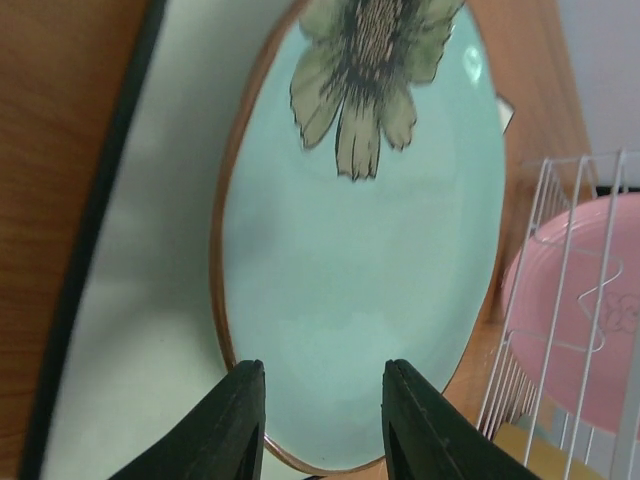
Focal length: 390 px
(1) How far from the camera would you say the teal flower-marked plate at pixel (370, 260) is (metres)? Roughly is fine.
Solution: 0.16 meters.
(2) How much distance lies between the point at pixel (151, 301) and the spot at pixel (109, 86), point to point (metres)? Roughly is fine.
Solution: 0.06 meters.
(3) How far is the point at pixel (151, 301) from where the picture was taken (metres)? Roughly is fine.
Solution: 0.11 meters.
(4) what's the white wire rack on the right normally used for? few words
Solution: Holding or drying dishes
(5) How much is the distance from the spot at pixel (277, 138) to the teal flower-marked plate at pixel (370, 260) (metres)? Roughly is fine.
Solution: 0.07 meters.
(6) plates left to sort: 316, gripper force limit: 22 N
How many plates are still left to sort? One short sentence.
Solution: There are 316 plates left to sort.
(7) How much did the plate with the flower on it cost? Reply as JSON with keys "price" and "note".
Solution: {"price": null, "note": "can't tell the price from a photo"}
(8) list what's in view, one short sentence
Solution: A pale teal plate with a flower design, a white wire rack with a pink round item in it, a pale dark-edged surface, a brown wood-look surface and two black gripper fingers.
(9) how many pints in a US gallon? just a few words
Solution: 8 pints
